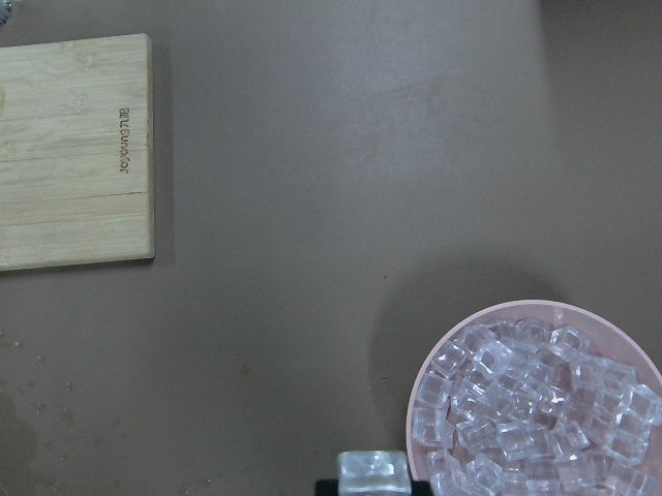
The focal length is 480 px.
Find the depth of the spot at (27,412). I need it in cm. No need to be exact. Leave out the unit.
46
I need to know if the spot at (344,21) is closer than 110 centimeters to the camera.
yes
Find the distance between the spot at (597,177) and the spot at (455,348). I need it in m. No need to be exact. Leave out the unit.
0.24
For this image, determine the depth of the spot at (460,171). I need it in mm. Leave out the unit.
484
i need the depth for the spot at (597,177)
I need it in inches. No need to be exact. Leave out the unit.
19
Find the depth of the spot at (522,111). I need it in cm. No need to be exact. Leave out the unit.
49
